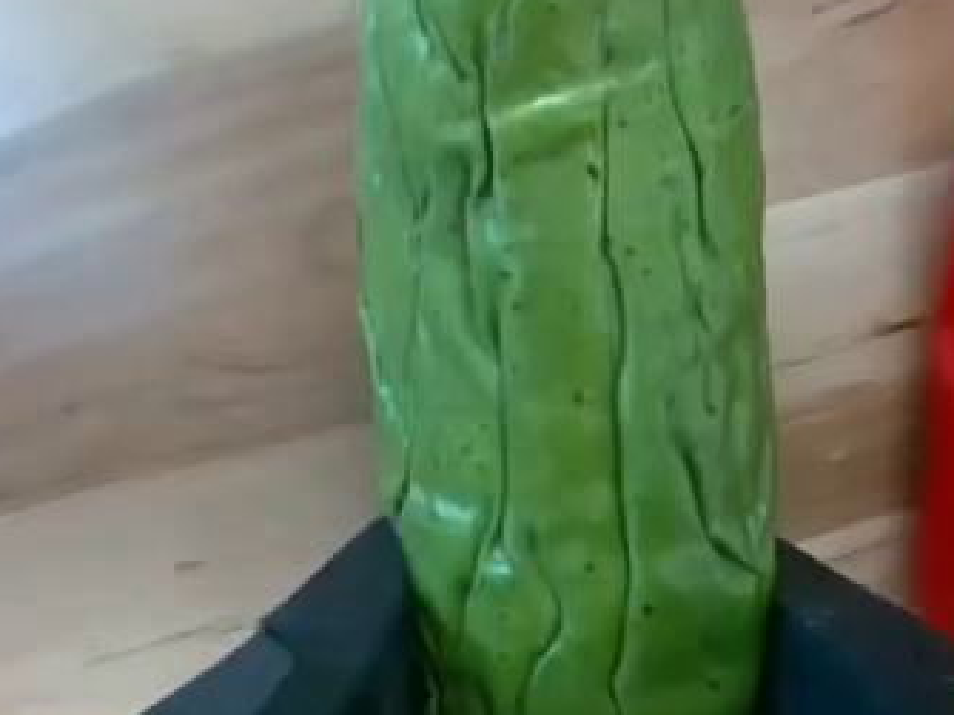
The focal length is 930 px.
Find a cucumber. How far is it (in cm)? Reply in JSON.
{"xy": [559, 175], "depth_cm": 7.4}
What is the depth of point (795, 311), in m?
0.113
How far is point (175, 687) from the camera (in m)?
0.110
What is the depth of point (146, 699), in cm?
11.0
